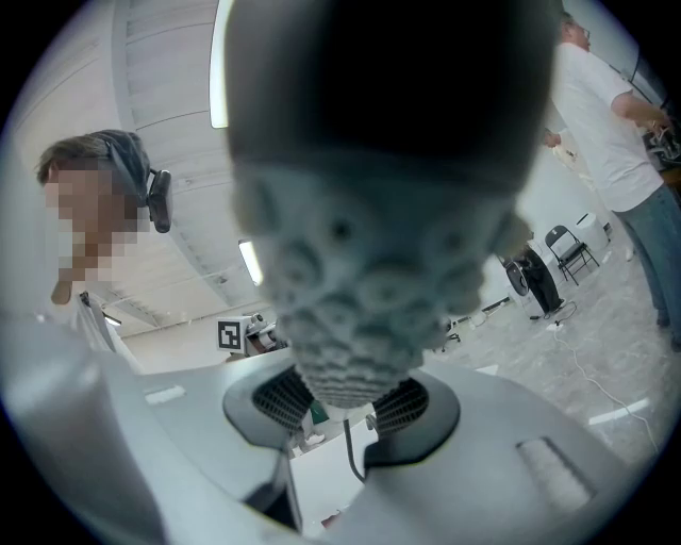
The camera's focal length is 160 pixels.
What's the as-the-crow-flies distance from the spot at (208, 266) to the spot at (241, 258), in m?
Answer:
0.556 m
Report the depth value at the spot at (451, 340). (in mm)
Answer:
2961 mm
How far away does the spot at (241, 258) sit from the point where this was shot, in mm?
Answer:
2305 mm
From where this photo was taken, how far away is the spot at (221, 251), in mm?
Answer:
1990 mm
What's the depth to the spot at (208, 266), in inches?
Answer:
80.8 in
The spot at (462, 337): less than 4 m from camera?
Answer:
yes
